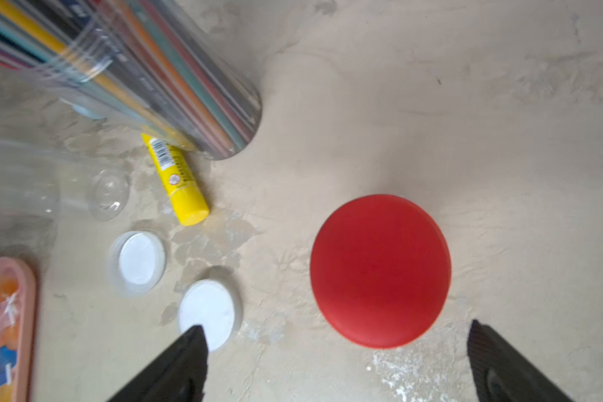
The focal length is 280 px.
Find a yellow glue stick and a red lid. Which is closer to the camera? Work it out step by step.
Yellow glue stick: at (190, 208), depth ≈ 25.3 cm
Red lid: at (379, 257), depth ≈ 13.6 cm
Depths: 13.6 < 25.3
Answer: red lid
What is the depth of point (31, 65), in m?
0.134
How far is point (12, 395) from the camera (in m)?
0.270
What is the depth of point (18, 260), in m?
0.294
